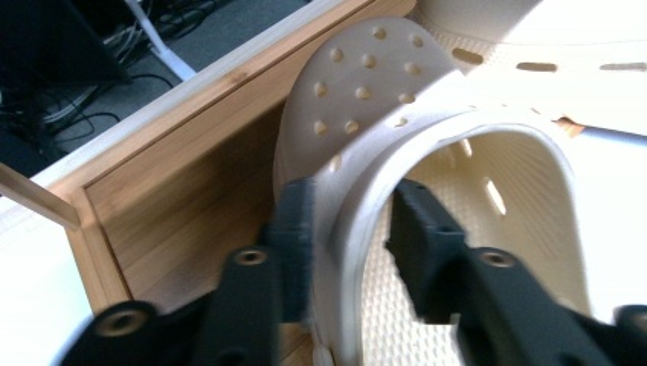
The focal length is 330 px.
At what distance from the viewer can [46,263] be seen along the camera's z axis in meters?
0.215

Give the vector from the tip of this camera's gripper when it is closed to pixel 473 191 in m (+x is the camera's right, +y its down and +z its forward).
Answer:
(0.069, -0.003, 0.060)

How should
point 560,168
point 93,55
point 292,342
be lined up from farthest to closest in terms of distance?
point 93,55
point 292,342
point 560,168

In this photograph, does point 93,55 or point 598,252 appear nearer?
point 598,252

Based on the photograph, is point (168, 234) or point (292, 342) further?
point (168, 234)

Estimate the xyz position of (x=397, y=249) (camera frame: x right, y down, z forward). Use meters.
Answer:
(0.021, 0.019, 0.094)

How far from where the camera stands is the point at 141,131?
0.847 feet

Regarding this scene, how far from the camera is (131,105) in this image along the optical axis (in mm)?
1514

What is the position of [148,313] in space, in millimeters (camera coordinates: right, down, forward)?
(-33, 24, 61)

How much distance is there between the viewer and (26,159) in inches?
43.32

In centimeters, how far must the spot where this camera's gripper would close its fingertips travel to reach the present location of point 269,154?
12.5

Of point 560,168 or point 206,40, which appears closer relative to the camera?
point 560,168

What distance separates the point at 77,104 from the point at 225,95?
1681mm

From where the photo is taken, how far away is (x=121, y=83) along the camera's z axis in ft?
4.466

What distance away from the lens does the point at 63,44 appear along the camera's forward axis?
123.7cm

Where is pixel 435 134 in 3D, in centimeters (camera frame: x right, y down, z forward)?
(3.2, -1.4, 9.6)

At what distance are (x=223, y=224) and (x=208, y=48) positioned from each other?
67.35 inches

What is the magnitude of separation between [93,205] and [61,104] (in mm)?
1680

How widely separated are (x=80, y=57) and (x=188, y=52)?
0.507m

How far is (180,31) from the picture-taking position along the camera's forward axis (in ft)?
5.864

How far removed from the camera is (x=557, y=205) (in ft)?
0.428

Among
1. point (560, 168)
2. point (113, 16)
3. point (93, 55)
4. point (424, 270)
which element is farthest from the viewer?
point (113, 16)

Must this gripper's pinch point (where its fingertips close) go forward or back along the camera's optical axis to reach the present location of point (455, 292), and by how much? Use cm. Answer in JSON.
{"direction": "back", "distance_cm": 3.8}

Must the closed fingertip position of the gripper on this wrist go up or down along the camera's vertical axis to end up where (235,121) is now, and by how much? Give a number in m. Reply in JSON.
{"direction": "up", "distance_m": 0.054}

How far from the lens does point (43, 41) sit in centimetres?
123.4

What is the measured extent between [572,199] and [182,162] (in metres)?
0.225

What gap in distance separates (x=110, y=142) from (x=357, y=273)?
0.871 ft
